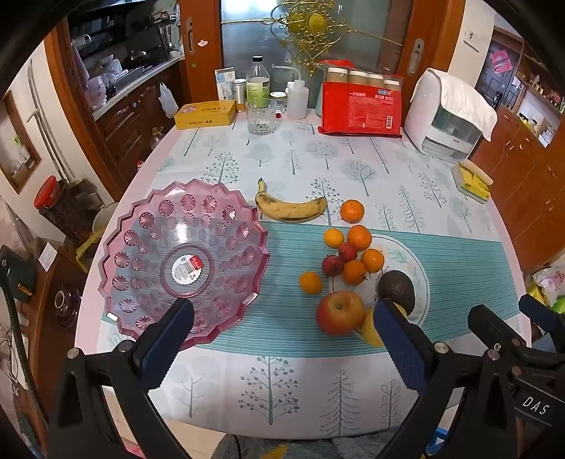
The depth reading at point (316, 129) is twenty-three inches.
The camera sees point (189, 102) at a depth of seventy-one inches.
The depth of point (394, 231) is sixteen inches.
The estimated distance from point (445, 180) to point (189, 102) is ninety-two inches.
